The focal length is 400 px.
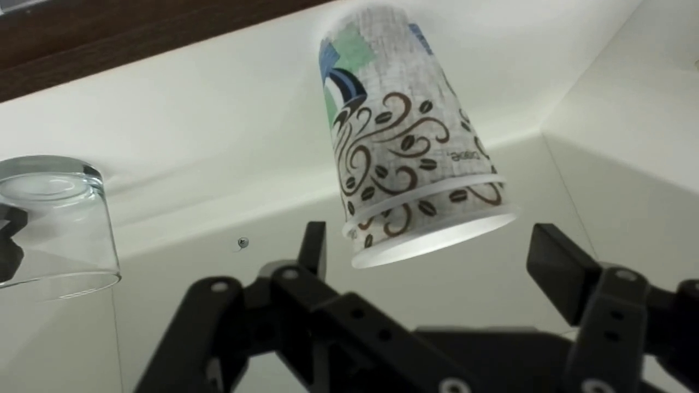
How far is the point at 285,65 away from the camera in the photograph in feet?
0.800

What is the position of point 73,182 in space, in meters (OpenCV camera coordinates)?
(-0.193, -0.011, 0.278)

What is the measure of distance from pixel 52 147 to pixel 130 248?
25.8cm

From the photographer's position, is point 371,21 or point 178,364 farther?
point 371,21

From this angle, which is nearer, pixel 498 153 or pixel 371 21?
pixel 371 21

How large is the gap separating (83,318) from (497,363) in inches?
19.22

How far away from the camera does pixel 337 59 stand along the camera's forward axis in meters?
0.211

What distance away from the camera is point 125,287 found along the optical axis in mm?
494

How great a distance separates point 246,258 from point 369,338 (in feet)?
1.413

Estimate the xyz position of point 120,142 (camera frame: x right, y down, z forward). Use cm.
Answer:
(-15.9, -3.8, 27.5)

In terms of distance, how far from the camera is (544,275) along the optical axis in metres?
0.151

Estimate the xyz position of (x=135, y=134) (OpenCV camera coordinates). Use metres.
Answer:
(-0.147, -0.043, 0.271)

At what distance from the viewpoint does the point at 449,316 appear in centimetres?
45.2

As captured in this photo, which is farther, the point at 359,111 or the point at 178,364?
the point at 359,111

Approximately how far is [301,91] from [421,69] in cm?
10.5

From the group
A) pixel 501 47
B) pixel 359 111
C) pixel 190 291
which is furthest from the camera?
pixel 501 47

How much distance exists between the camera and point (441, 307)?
45.5cm

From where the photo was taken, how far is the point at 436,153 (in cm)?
17.6

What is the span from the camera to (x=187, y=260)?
496mm

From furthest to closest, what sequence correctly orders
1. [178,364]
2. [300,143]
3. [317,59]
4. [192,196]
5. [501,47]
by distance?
[192,196], [300,143], [501,47], [317,59], [178,364]

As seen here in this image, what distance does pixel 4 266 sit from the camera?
0.775 feet

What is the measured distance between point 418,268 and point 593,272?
1.144ft

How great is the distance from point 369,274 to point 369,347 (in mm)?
396
